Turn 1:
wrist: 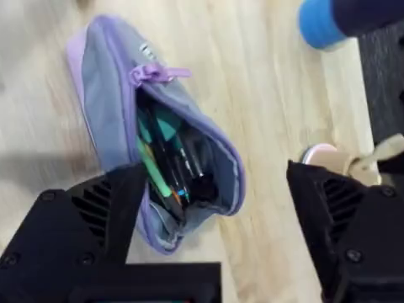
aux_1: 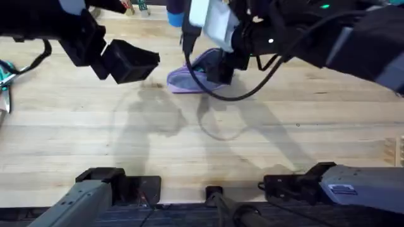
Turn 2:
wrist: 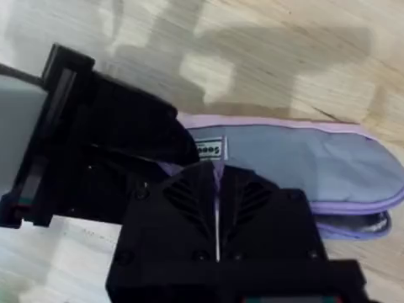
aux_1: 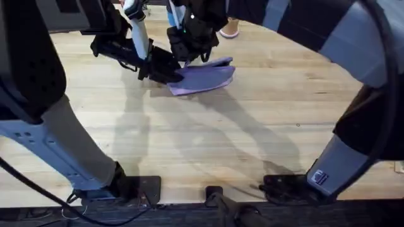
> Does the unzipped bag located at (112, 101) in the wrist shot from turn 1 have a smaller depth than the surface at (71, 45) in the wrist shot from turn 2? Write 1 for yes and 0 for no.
1
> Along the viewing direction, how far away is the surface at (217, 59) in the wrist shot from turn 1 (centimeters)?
37.0cm
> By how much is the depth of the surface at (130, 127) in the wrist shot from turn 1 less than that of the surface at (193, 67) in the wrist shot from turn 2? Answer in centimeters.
6.5cm
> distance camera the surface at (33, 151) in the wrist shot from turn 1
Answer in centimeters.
29.2cm
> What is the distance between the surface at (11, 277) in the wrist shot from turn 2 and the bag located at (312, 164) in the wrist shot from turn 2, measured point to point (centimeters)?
37.3cm
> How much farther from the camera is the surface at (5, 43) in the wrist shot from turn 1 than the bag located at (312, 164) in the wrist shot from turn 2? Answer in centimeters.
4.0cm
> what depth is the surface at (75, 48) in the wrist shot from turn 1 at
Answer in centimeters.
28.8cm
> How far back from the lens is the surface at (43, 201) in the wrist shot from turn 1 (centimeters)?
16.6cm
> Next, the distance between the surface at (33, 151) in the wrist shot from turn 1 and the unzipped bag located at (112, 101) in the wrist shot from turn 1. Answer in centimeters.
10.9cm
